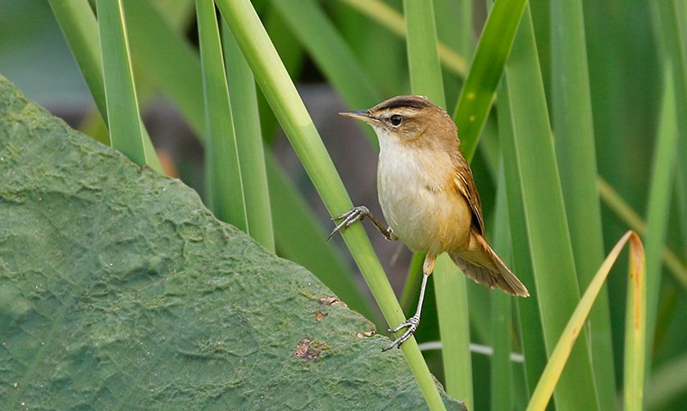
- From where this photo was taken, how far away is the small brown bird at 428,197?
- 58.5 cm
- I want to know how far the long green leaf blade at 248,143 is from the camera.
- 51.9 cm
